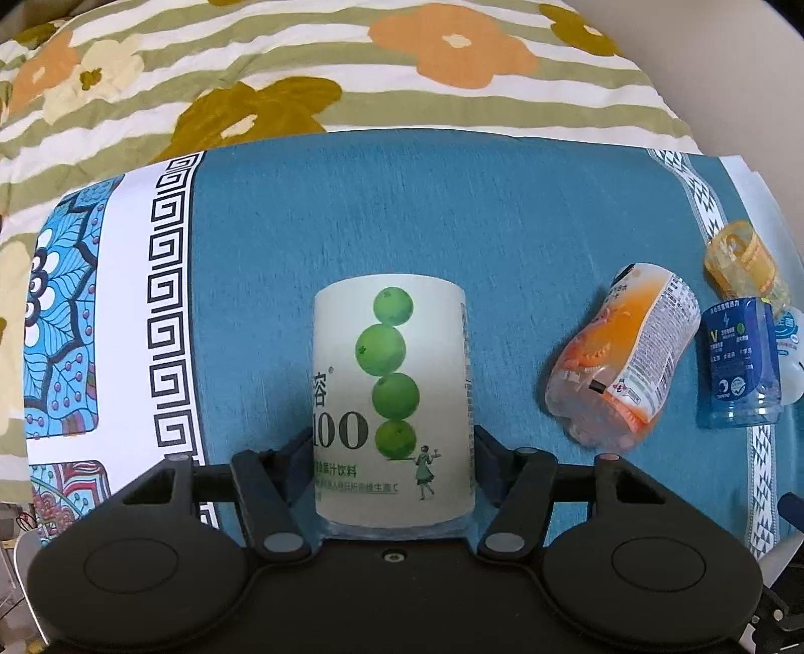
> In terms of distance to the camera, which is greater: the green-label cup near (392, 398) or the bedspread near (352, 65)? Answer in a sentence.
In terms of distance to the camera, between the green-label cup near (392, 398) and the bedspread near (352, 65) the larger belongs to the bedspread.
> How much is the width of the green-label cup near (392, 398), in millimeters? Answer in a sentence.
The breadth of the green-label cup near (392, 398) is about 51 mm.
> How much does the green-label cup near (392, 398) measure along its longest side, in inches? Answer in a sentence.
The real-world length of the green-label cup near (392, 398) comes to approximately 3 in.
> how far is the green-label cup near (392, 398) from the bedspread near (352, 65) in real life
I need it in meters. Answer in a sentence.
A straight line from the bedspread near (352, 65) to the green-label cup near (392, 398) would be 0.55 m long.
